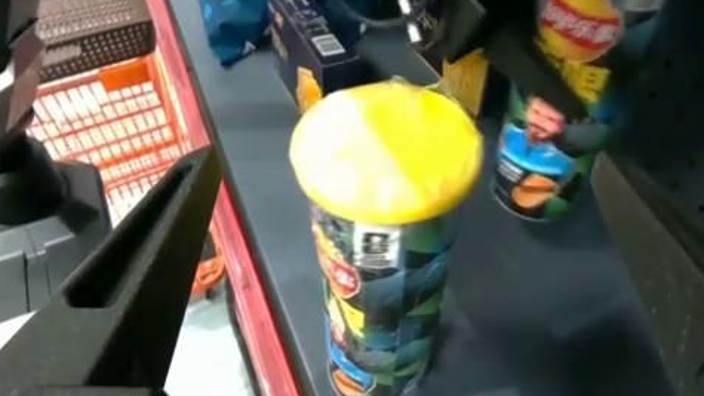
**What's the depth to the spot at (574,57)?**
About 0.258 m.

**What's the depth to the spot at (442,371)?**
About 0.336 m.

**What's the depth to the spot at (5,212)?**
About 0.545 m.

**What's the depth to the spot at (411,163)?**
About 0.172 m.

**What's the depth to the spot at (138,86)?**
About 0.938 m.

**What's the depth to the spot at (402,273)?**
About 0.196 m.

